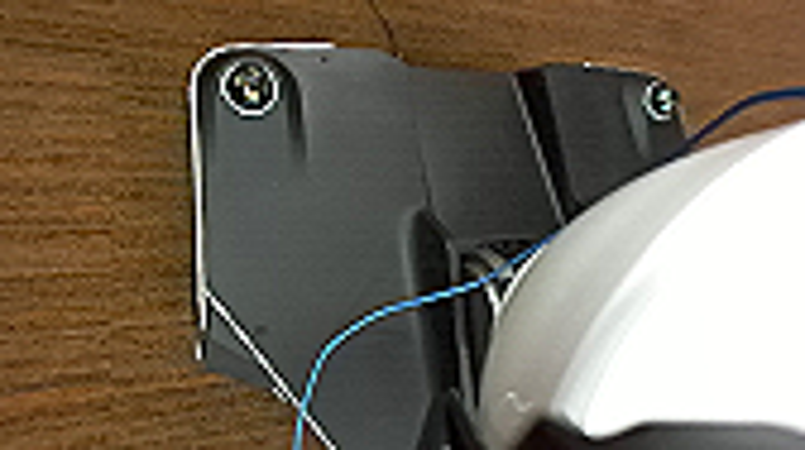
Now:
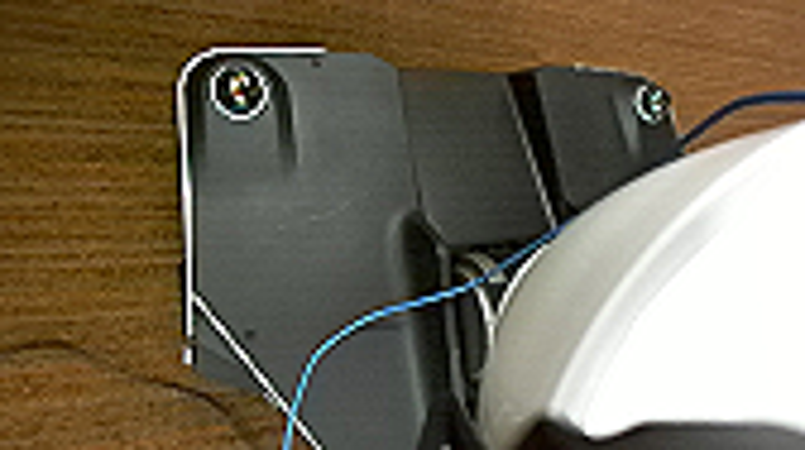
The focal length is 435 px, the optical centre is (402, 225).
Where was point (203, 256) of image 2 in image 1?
[214, 251]
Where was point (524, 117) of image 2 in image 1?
[534, 116]
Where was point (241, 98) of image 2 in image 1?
[252, 93]
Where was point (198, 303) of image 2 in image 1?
[209, 298]
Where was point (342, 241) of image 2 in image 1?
[352, 238]
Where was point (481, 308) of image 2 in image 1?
[491, 304]
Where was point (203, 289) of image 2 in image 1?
[214, 284]
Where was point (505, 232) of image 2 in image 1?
[514, 227]
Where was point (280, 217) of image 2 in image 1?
[290, 213]
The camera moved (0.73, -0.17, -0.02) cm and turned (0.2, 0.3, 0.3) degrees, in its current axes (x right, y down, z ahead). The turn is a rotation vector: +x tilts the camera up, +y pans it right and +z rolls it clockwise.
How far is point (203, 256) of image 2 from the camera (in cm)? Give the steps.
Same point in image 1: (214, 251)
Lens distortion: small
Without the rotation = (214, 251) rotated by (-0.2, -0.3, -0.3) degrees = (211, 254)
Parallax in x = 211 - 203 = 8 px, too small to triangulate
Depth ≈ 38.9 cm
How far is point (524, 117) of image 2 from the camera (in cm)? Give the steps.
Same point in image 1: (534, 116)
Lens distortion: small
Without the rotation = (534, 116) rotated by (-0.2, -0.3, -0.3) degrees = (531, 117)
Parallax in x = 531 - 524 = 7 px, too small to triangulate
Depth ≈ 58.3 cm
